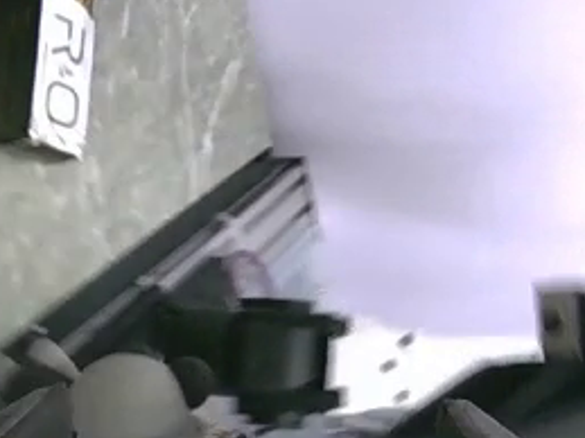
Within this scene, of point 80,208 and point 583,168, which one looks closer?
point 80,208

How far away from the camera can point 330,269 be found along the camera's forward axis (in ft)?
3.040

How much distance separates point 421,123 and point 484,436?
0.720 meters

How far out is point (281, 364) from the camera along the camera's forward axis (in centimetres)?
56.7

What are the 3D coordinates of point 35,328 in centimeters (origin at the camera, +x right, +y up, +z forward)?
(-15.9, -6.8, 54.3)

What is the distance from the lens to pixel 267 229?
2.699 feet

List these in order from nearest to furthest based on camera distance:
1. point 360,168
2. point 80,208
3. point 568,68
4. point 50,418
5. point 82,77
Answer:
point 50,418 → point 82,77 → point 80,208 → point 568,68 → point 360,168

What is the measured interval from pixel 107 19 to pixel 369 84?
0.957 ft

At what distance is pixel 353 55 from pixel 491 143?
14.8 cm

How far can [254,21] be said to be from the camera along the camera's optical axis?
31.69 inches

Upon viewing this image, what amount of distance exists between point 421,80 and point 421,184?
0.100 m

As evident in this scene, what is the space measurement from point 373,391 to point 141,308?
7.28 inches

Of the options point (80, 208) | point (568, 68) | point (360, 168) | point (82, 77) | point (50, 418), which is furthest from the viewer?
point (360, 168)

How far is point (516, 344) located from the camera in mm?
884

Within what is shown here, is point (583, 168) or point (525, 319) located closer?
point (583, 168)

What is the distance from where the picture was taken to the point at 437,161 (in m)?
0.831

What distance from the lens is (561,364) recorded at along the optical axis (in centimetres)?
19.9

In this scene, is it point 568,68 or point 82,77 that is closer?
point 82,77

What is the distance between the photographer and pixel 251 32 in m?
0.803

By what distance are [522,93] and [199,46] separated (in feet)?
0.915

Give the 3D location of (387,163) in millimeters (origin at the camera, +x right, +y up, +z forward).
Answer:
(90, 51, 852)

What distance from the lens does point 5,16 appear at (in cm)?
50.7

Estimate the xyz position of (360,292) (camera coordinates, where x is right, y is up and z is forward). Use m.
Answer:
(0.071, -0.077, 0.923)
